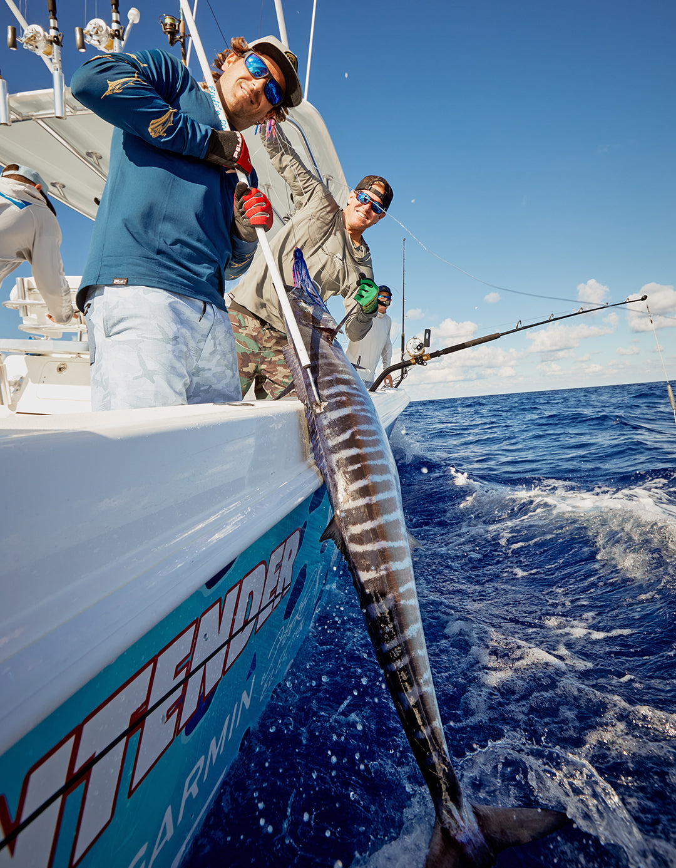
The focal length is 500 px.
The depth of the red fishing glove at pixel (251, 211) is 126.2 cm.
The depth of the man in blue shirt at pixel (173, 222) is 117.2 cm.
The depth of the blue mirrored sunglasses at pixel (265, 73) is 129.1 cm.
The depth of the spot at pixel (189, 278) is 119.0 cm.
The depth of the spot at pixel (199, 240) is 122.2 cm.
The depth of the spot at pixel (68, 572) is 60.2 cm.
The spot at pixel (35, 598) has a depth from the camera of 57.0 cm.
